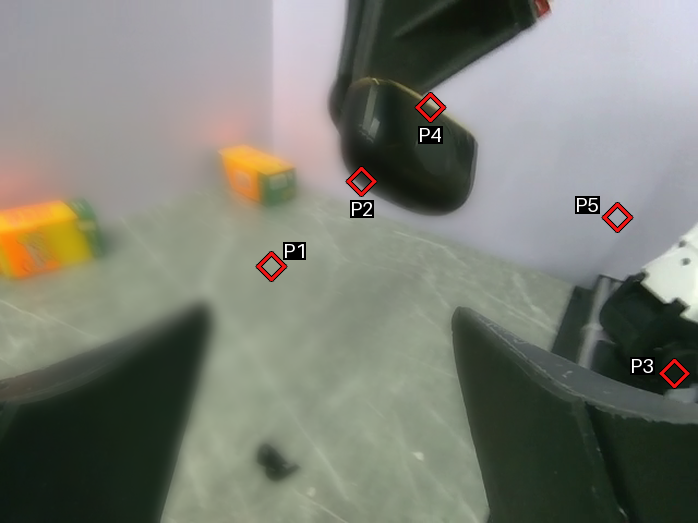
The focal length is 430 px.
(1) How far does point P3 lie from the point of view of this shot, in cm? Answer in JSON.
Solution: {"answer_cm": 37.9}
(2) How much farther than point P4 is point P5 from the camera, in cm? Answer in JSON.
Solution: {"answer_cm": 51.1}
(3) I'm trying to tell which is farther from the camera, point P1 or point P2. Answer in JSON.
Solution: {"answer": "point P1"}
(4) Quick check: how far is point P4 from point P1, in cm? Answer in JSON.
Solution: {"answer_cm": 54.4}
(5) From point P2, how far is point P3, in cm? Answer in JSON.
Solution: {"answer_cm": 39.7}
